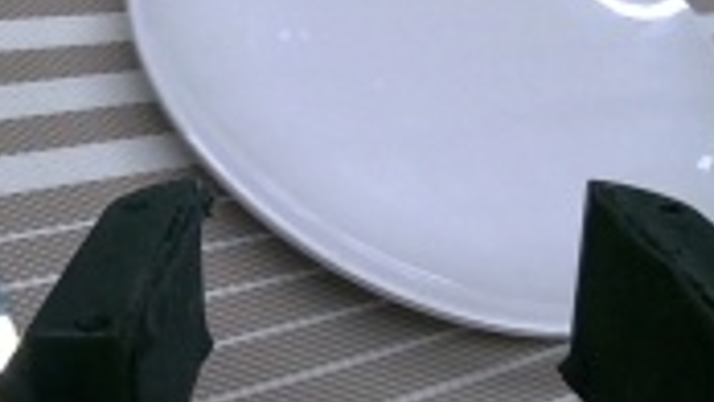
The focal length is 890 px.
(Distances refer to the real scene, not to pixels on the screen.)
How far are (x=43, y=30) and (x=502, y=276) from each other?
0.141 metres

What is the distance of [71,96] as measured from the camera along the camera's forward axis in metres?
0.231

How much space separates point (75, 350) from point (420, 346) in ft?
0.510

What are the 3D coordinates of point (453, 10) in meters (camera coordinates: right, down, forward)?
(0.032, -0.063, 0.299)

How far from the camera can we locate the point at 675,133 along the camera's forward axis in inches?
11.51

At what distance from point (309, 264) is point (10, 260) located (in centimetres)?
7.2

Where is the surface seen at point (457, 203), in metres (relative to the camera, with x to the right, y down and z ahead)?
(0.027, 0.001, 0.248)

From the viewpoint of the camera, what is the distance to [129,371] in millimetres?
74

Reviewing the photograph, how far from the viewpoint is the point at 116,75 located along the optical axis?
0.787 ft

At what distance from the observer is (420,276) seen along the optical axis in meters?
0.216

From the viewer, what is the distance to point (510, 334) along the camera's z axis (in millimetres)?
212

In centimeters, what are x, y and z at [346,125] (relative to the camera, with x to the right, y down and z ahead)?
(-0.3, -2.1, 25.2)

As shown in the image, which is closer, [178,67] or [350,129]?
[178,67]

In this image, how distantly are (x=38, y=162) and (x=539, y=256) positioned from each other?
0.133 metres

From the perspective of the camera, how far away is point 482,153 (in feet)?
0.862

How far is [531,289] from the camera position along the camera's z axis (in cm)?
23.0

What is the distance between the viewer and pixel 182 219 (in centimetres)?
9.6

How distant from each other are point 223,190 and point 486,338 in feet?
0.254

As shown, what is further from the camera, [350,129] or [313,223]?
[350,129]

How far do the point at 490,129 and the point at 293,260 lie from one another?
8.2 cm
